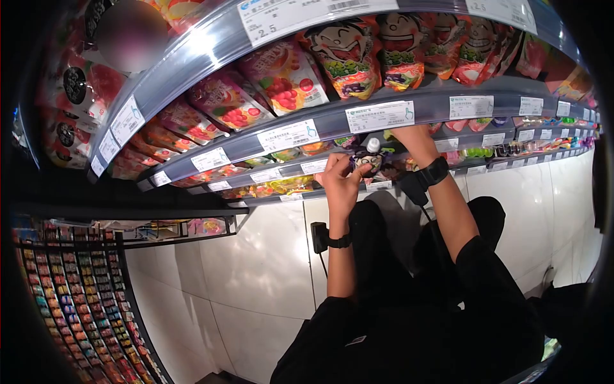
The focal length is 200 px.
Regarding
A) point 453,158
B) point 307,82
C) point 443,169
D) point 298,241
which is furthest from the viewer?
point 298,241

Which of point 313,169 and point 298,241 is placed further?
point 298,241

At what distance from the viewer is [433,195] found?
319mm

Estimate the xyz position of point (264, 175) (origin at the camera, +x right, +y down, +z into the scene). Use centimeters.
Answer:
(-13.9, -2.6, 57.4)

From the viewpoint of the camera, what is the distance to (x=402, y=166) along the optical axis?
596 mm

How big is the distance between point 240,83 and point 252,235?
0.968 m

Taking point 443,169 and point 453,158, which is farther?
point 453,158

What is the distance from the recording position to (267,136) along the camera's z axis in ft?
1.014

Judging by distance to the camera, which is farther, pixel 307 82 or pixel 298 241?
pixel 298 241

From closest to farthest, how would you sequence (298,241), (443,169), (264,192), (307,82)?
1. (307,82)
2. (443,169)
3. (264,192)
4. (298,241)

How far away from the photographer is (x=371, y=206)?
0.690m

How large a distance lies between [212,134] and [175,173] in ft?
0.692

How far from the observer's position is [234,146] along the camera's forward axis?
33.6 cm

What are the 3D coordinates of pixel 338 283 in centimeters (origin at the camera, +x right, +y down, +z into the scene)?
(6.0, 21.9, 39.3)

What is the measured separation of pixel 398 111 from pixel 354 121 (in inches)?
2.68

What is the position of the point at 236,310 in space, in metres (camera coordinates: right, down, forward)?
(-0.496, 0.831, 1.032)

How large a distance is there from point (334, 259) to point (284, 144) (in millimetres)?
260

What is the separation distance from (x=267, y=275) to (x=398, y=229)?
72.7cm

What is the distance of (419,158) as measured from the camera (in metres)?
0.305

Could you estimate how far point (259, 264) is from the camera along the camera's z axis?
1.013 meters

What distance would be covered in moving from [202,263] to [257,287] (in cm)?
47.1

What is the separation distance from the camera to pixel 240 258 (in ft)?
3.489

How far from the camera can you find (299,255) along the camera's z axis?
0.936 meters
